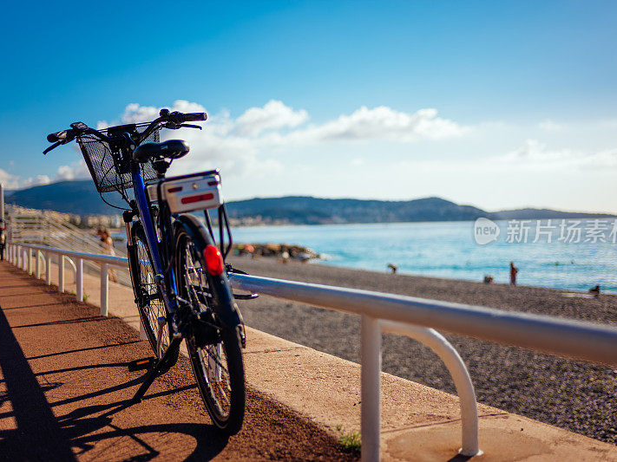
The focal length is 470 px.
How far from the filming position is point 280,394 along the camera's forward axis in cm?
324

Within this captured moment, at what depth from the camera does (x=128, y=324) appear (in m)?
5.89

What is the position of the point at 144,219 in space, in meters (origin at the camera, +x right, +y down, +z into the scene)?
(-1.10, -0.08, 3.19)

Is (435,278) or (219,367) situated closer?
(219,367)

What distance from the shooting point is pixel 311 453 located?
7.74 ft

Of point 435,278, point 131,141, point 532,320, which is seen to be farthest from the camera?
point 435,278

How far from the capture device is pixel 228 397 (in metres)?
2.62

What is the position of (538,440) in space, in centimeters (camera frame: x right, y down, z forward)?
(123, 112, 248)

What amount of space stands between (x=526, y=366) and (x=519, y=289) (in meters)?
17.1

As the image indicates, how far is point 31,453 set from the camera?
8.15 feet

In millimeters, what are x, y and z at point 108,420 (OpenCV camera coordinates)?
(-1230, 1168, 2926)

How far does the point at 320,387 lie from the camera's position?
3401 mm

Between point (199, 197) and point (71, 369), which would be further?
point (71, 369)

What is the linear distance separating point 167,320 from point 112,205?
4.38 ft

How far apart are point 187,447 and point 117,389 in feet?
4.27

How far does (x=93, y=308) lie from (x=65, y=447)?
5.15 metres

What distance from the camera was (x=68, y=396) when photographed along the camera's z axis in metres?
3.42

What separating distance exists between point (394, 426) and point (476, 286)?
26.6 metres

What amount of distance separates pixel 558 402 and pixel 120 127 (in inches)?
338

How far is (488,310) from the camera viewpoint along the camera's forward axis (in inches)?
65.1

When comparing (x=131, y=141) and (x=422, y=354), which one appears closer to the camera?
(x=131, y=141)

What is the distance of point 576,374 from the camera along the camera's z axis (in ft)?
32.3

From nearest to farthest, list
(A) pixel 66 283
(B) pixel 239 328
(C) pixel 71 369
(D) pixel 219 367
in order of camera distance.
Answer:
(B) pixel 239 328 < (D) pixel 219 367 < (C) pixel 71 369 < (A) pixel 66 283
